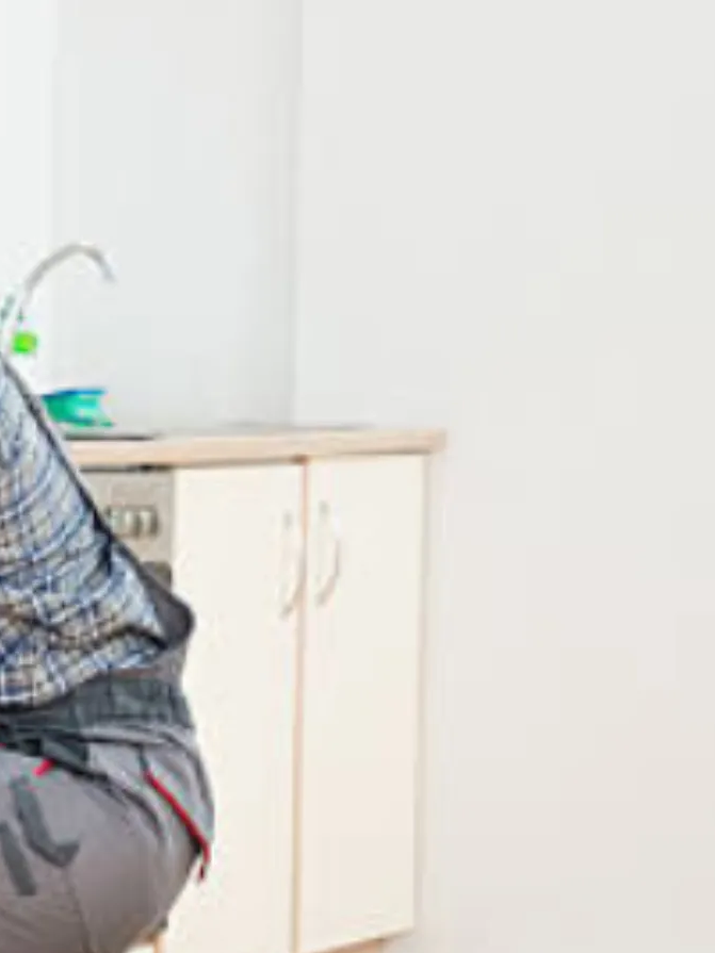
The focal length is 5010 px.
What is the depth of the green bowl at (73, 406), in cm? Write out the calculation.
Opposite edges: (42, 402), (104, 399)
Real span ≈ 8.7 cm
Span in the image = sqrt((104 - 42)^2 + (402 - 399)^2) = 62 px
Depth = focal length * real span / span in the image = 5010 * 8.7 / 62 = 703.0 cm
